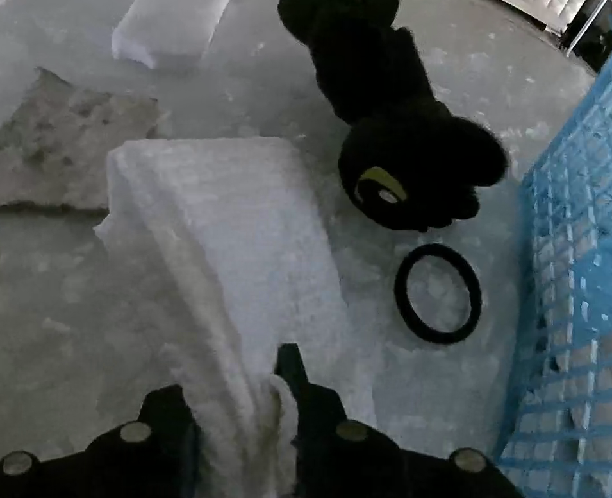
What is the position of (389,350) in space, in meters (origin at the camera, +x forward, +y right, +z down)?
(0.135, 0.031, 0.035)

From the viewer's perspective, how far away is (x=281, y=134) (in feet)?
0.53

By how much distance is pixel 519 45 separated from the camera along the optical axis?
25.3cm

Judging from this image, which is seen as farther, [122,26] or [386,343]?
[122,26]

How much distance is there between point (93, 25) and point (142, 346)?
0.18m

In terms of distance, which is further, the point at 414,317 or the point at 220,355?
the point at 414,317

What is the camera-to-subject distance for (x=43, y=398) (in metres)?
0.10

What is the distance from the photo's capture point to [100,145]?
0.463 feet

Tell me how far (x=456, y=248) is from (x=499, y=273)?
2.4 cm

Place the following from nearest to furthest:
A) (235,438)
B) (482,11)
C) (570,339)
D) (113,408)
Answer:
(235,438) → (113,408) → (570,339) → (482,11)

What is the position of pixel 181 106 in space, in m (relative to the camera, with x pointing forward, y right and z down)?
(0.159, -0.053, -0.063)

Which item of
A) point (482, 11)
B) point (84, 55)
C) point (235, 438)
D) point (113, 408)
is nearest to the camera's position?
point (235, 438)

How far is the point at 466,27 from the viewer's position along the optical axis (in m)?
0.24

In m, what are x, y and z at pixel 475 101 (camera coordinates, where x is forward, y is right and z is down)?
(0.203, 0.101, -0.084)

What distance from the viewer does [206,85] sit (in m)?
0.17

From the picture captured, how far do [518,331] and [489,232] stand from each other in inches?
1.79

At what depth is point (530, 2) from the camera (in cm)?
107.9

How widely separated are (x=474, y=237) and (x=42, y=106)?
204mm

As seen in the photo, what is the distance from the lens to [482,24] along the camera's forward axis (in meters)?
0.25

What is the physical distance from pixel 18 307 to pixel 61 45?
147 millimetres

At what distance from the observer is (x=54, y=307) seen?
0.377 ft

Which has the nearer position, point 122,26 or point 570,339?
point 570,339

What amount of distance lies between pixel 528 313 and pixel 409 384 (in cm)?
6.9
